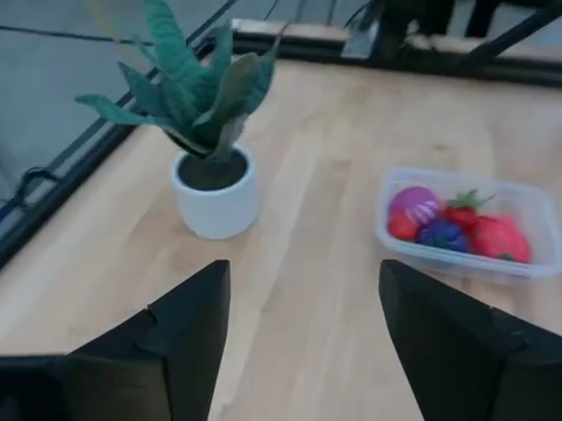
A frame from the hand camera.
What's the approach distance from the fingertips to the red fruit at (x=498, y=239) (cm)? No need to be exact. Around 25 cm
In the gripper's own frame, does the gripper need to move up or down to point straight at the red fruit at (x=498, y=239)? Down
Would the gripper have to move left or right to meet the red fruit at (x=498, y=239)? Right
